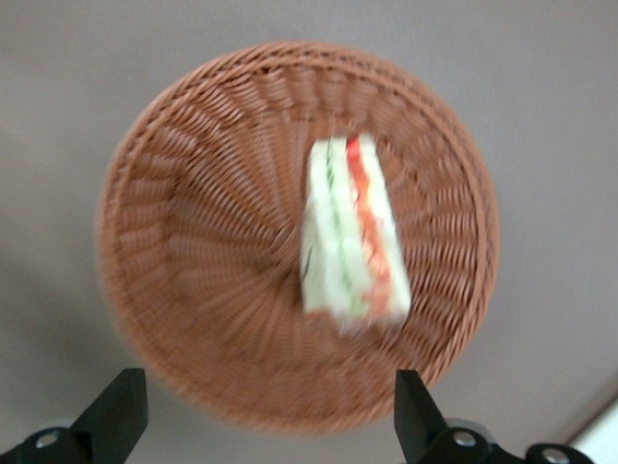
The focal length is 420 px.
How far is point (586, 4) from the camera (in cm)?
31.5
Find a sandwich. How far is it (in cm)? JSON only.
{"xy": [354, 233], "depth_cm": 25.8}
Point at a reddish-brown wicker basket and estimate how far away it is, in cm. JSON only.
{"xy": [192, 247], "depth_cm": 35.3}
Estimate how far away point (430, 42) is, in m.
0.33
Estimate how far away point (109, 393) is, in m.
0.13
